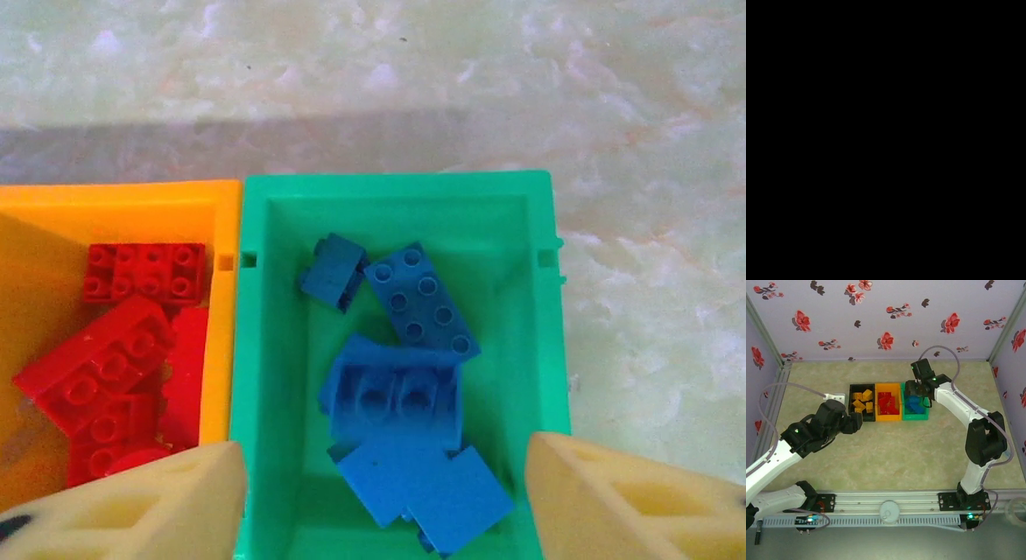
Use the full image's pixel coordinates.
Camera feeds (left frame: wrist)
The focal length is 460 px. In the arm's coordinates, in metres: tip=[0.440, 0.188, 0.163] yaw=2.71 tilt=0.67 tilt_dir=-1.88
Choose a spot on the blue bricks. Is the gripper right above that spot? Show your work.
Blue bricks: at (397, 391)
Going straight down, the gripper lands at: (409, 420)
Offset right in the image ≈ -0.005 m
Offset up in the image ≈ 0.012 m
Image right, in the arm's axes = (cos(yaw), sin(yaw)) = (cos(2.71), sin(2.71)) = (-0.908, 0.418)
Image up, in the arm's axes = (-sin(yaw), cos(yaw)) = (-0.418, -0.908)
Move = offset right × image right + offset up × image up = -0.005 × (-0.908, 0.418) + 0.012 × (-0.418, -0.908) = (0.000, -0.013) m
Target = tip + move = (0.440, 0.188) + (0.000, -0.013) = (0.440, 0.175) m
Length of the move = √(0.000² + (-0.013)²) = 0.013 m
Lined up (within 0.02 m)? 0.013 < 0.02, so yes
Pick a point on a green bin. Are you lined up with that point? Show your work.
Green bin: at (397, 186)
Going straight down, the gripper lands at: (409, 420)
Offset right in the image ≈ 0.000 m
Offset up in the image ≈ 0.090 m
Image right, in the arm's axes = (cos(yaw), sin(yaw)) = (cos(2.71), sin(2.71)) = (-0.908, 0.418)
Image up, in the arm's axes = (-sin(yaw), cos(yaw)) = (-0.418, -0.908)
Move = offset right × image right + offset up × image up = 0.000 × (-0.908, 0.418) + 0.090 × (-0.418, -0.908) = (-0.038, -0.082) m
Target = tip + move = (0.440, 0.188) + (-0.038, -0.082) = (0.402, 0.106) m
Length of the move = √((-0.038)² + (-0.082)²) = 0.090 m
Lined up (within 0.02 m)? 0.090 ≥ 0.02, so no
